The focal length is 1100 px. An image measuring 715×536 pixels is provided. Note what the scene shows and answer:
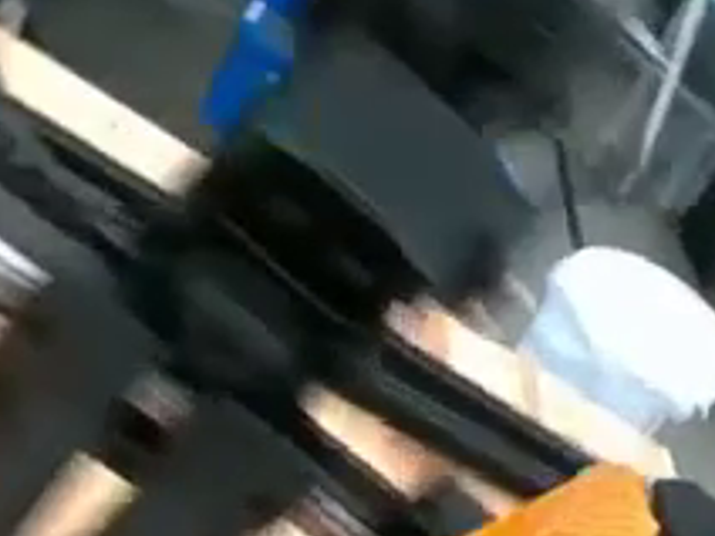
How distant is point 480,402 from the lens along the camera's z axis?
0.724 metres

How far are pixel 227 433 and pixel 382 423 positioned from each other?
456 mm

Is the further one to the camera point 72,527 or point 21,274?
point 72,527

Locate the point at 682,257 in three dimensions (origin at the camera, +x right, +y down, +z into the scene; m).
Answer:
(1.294, -0.042, 4.208)

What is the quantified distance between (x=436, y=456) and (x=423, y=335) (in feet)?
0.368

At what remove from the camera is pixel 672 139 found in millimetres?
4566

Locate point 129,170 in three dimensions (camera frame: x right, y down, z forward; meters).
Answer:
(-0.133, -0.058, 0.697)

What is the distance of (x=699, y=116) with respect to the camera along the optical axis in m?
4.527

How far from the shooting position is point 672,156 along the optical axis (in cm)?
457.5

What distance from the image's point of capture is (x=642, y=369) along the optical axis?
1715 mm

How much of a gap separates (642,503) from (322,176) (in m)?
0.123

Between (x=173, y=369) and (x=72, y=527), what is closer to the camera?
(x=173, y=369)

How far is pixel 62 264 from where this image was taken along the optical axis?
0.787 feet

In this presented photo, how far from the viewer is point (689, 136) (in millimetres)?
4548

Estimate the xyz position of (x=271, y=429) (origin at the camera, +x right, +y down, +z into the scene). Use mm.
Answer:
(-16, 33, 223)

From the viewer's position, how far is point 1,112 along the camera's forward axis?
0.233 metres

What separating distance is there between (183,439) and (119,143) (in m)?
0.533

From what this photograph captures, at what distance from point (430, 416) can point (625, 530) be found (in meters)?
0.597

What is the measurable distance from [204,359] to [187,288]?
1.5 centimetres

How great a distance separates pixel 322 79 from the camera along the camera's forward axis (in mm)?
214
